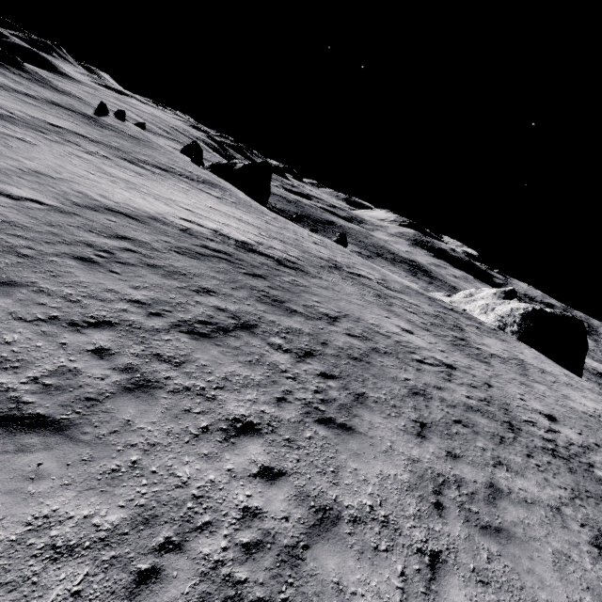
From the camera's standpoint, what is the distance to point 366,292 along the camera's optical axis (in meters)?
21.3

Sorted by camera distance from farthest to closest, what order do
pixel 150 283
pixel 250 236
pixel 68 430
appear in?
pixel 250 236 > pixel 150 283 > pixel 68 430

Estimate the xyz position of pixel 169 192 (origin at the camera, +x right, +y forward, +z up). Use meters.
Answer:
(-9.46, 21.70, 7.83)

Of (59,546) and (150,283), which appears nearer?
(59,546)

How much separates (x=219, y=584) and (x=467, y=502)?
6072 mm

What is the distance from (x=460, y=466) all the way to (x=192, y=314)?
8650 millimetres

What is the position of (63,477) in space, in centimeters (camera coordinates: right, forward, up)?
(-319, 404, -237)

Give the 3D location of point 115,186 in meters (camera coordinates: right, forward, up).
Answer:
(-10.44, 16.92, 6.43)

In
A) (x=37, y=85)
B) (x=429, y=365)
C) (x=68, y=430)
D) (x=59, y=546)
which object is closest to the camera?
(x=59, y=546)

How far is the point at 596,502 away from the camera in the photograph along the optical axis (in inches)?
383

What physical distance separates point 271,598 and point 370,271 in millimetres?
27137

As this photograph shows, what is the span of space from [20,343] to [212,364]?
3.59 meters

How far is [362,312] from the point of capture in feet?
54.9

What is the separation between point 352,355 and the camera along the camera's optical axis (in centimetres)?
1137

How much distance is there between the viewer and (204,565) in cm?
388

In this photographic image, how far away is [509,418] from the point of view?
12.8 m

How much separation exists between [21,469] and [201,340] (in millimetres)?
4367

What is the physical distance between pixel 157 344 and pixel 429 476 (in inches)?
286

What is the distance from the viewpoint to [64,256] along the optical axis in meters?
8.63

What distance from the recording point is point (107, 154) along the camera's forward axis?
23594 mm

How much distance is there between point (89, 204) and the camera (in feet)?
42.4

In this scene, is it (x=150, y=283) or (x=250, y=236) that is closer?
(x=150, y=283)

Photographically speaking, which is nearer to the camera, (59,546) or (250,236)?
(59,546)
